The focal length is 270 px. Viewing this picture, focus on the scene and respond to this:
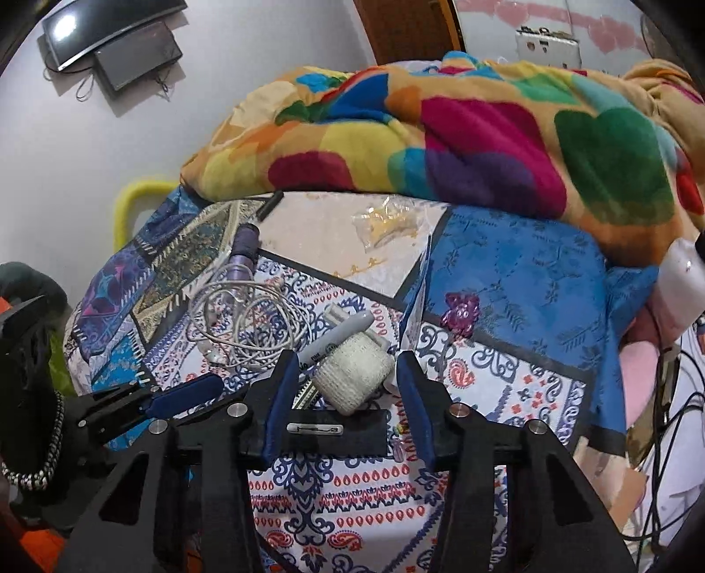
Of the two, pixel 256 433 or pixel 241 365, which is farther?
pixel 241 365

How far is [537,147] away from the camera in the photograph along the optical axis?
0.189 meters

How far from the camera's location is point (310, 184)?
0.338m

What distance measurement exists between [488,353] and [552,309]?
5.2cm

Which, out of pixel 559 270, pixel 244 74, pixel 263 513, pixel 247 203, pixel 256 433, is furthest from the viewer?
pixel 244 74

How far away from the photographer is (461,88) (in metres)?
0.227

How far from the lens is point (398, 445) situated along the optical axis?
0.390ft

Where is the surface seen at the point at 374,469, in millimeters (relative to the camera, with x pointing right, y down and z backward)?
(15, 89, -115)

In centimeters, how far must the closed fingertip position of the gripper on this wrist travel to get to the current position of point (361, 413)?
2.8

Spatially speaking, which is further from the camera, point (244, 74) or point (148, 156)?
point (244, 74)

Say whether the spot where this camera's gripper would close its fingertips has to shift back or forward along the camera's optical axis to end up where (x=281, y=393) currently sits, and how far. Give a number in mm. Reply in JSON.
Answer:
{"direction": "back", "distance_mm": 42}

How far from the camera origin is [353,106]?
1.138ft

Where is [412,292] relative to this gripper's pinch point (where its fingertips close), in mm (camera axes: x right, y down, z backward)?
(43, -36, -42)

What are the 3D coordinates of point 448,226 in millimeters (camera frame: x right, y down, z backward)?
(80, -50, -194)

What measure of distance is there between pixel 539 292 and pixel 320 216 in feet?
0.660

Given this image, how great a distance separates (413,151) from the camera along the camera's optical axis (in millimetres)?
263

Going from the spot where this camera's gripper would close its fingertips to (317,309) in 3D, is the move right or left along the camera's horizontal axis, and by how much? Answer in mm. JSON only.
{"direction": "left", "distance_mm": 20}

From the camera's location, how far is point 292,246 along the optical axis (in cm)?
24.4

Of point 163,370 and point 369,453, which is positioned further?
point 163,370

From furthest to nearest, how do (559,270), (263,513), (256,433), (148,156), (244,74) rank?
(244,74)
(148,156)
(559,270)
(263,513)
(256,433)

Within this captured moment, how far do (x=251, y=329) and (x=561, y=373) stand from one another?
8.26 inches

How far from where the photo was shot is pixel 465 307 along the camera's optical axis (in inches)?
5.96

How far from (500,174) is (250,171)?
0.351 metres

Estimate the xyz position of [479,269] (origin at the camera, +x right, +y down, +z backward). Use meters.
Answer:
(0.089, -0.015, -0.164)

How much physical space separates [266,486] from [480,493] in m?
0.129

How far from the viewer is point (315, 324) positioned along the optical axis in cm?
18.2

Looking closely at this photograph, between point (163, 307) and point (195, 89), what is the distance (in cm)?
133.9
